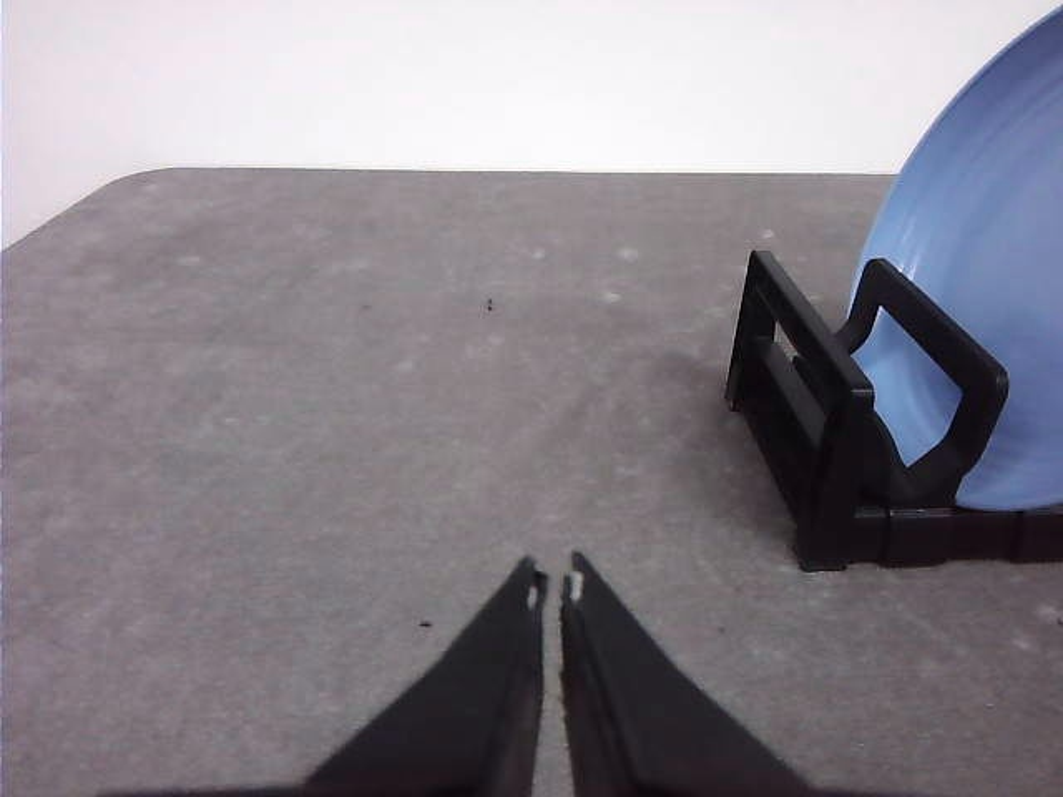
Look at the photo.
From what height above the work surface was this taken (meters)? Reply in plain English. The lens's height over the work surface is 0.207m.
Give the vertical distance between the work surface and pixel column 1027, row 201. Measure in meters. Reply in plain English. Pixel column 1027, row 201 is 0.102m above the work surface.
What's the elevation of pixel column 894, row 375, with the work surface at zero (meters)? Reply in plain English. Pixel column 894, row 375 is 0.035m above the work surface.
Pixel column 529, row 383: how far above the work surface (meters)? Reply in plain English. Measured up from the work surface, pixel column 529, row 383 is at 0.000m.
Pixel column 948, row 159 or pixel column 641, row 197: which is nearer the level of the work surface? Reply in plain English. The one that's lower is pixel column 641, row 197.
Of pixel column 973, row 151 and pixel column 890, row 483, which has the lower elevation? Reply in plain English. The one that's lower is pixel column 890, row 483.
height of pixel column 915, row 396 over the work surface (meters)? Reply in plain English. Pixel column 915, row 396 is 0.034m above the work surface.
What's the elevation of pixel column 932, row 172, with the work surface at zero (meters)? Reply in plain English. Measured up from the work surface, pixel column 932, row 172 is at 0.102m.
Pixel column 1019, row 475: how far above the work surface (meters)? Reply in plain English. Measured up from the work surface, pixel column 1019, row 475 is at 0.035m.
